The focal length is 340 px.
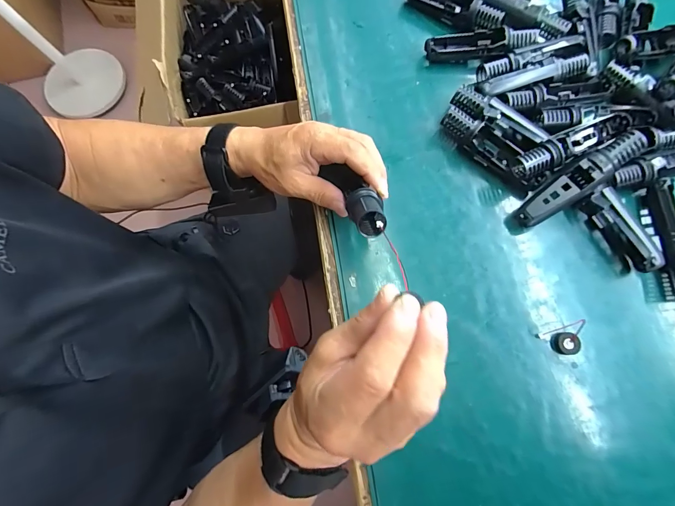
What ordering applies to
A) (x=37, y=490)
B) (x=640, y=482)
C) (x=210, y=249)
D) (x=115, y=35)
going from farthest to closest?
(x=115, y=35)
(x=210, y=249)
(x=640, y=482)
(x=37, y=490)

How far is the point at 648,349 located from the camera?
1.081 feet

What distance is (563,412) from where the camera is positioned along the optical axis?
0.317 m

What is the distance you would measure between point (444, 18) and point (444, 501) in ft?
1.712

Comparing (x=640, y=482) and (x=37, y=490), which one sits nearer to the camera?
(x=37, y=490)

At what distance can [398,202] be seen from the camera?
37.2 cm

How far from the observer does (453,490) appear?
30.7 centimetres

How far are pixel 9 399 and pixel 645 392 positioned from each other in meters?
0.482

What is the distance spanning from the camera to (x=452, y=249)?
35.5cm

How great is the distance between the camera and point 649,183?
13.72 inches

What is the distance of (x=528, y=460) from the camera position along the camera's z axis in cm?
30.8

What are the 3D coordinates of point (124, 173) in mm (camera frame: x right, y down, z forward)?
(-218, -81, 351)

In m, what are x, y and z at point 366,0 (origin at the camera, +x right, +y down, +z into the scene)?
(0.036, -0.322, 0.437)

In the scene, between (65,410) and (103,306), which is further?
(103,306)

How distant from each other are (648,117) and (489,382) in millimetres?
326

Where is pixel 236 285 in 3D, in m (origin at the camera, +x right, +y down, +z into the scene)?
(-0.159, 0.051, 0.538)

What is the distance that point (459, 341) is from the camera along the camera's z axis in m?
0.333

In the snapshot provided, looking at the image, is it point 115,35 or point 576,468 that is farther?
point 115,35

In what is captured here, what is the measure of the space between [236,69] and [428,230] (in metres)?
0.518

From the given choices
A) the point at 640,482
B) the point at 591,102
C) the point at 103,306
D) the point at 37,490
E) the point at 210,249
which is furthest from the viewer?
the point at 210,249

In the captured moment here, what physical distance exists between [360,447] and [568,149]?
356mm

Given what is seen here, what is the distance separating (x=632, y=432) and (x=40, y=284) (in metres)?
0.488

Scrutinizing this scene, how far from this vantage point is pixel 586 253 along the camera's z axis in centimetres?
35.9
